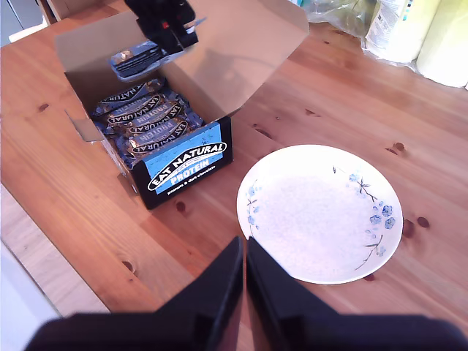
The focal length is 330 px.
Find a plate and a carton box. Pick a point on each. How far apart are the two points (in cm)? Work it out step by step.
Plate: at (316, 205), depth ≈ 43.2 cm
Carton box: at (247, 36), depth ≈ 45.2 cm
Difference in the image plane ≈ 24.4 cm
Depth difference = 45.2 - 43.2 = 2.0 cm
Total distance = sqrt(difference in the image plane^2 + depth difference^2) = sqrt(24.4^2 + 2.0^2) = 24.5 cm
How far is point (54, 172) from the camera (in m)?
0.489
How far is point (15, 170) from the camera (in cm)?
49.3
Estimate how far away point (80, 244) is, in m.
0.417
